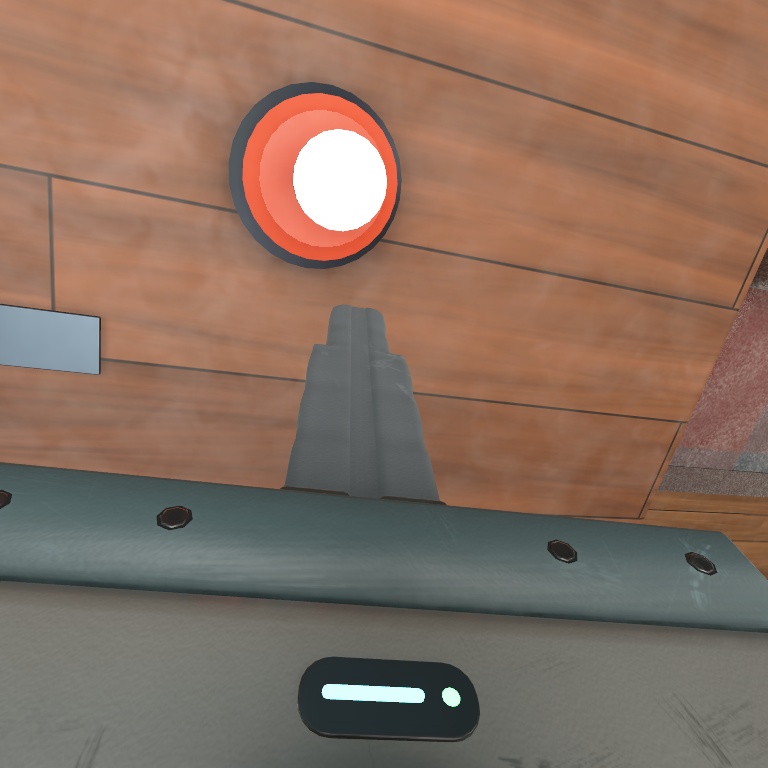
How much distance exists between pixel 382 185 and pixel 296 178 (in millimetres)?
40

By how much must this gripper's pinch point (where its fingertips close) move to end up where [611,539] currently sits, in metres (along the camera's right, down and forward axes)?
(0.050, 0.047, -0.126)

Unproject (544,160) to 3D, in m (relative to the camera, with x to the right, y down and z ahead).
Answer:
(0.122, -0.170, 0.373)

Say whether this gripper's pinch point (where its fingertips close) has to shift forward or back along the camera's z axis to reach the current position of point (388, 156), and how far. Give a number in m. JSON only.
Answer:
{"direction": "forward", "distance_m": 0.097}

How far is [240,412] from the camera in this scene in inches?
15.58

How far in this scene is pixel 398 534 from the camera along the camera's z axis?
7.4 cm

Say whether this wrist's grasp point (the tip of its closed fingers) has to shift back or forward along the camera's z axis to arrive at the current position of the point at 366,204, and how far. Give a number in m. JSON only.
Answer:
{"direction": "forward", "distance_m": 0.027}

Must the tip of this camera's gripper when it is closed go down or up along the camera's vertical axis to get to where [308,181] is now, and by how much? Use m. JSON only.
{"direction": "up", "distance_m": 0.072}

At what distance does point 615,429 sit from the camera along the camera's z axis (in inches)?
19.22

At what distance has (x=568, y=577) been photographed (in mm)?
72

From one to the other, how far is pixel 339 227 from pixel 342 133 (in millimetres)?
41

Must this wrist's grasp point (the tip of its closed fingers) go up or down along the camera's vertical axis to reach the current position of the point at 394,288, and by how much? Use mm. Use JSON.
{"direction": "up", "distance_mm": 54}

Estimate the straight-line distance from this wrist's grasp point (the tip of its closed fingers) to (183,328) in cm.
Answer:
20.7

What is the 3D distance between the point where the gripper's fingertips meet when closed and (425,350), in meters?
0.209

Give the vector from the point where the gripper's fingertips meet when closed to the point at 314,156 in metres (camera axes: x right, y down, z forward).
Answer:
(-0.019, -0.082, 0.015)

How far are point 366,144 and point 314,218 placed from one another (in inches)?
1.61

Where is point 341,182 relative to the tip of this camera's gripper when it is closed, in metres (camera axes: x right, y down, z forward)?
(-0.007, -0.073, 0.021)

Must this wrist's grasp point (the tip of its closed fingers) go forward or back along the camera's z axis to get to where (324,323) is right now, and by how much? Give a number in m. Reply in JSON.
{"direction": "forward", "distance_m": 0.176}

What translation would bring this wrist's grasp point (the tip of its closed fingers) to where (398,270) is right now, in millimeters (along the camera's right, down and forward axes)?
(24, -67, 173)

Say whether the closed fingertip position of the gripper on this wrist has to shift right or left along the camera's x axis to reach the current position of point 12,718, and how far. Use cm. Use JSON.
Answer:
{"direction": "left", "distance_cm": 2.1}
